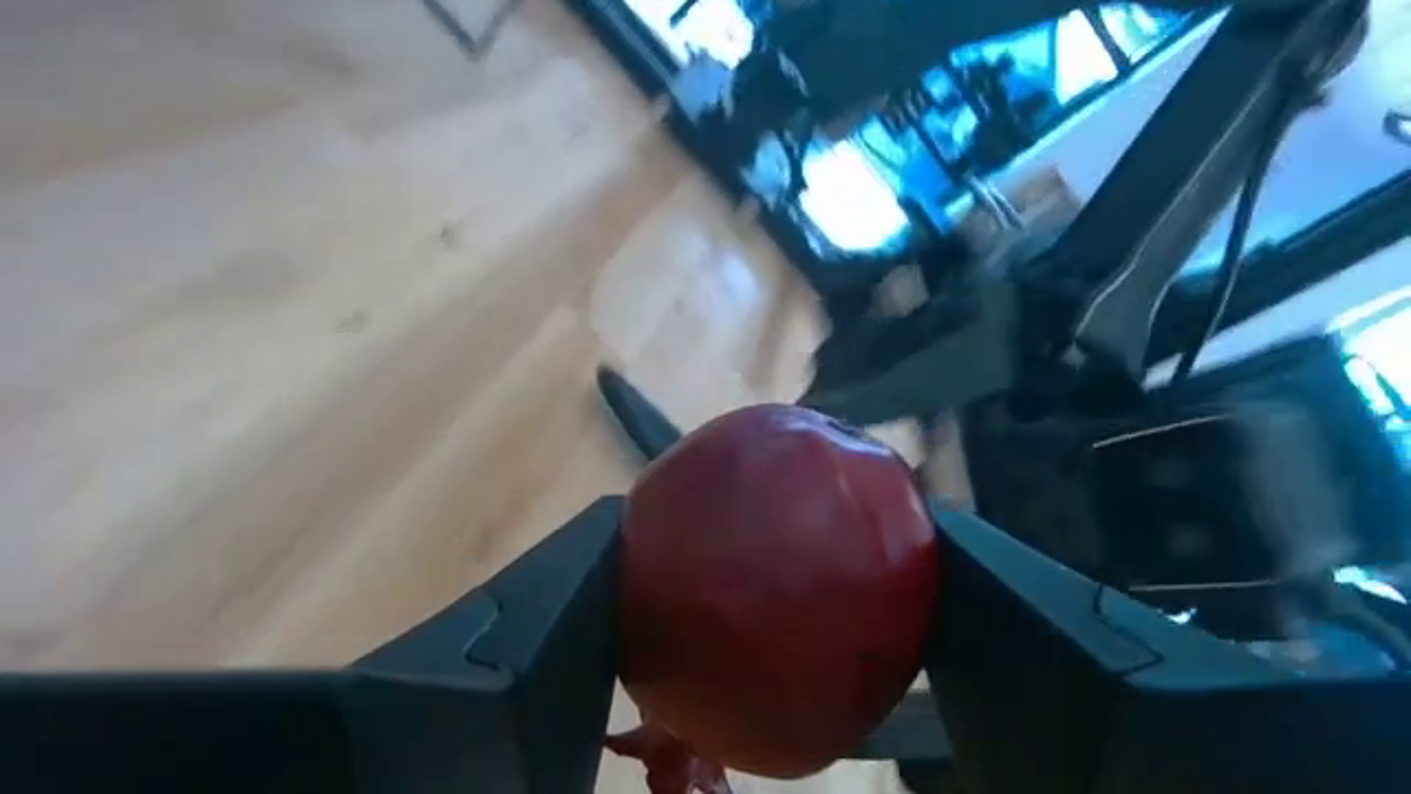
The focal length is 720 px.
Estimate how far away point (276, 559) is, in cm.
19.6
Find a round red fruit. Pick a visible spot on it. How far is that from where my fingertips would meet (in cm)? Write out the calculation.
Where the fingertips would meet: pixel (776, 529), depth: about 11.0 cm
Round red fruit: pixel (777, 578), depth: about 8.2 cm
Forward = object depth - fingertip depth = 8.2 - 11.0 = -2.8 cm
Right of the fingertips: about -0.2 cm
Down from the fingertips: about 0.1 cm
Total distance = sqrt(forward^2 + right^2 + down^2) = sqrt((-2.8)^2 + (-0.2)^2 + 0.1^2) = 2.8 cm
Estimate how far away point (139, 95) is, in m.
0.239
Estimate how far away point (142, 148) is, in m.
0.230
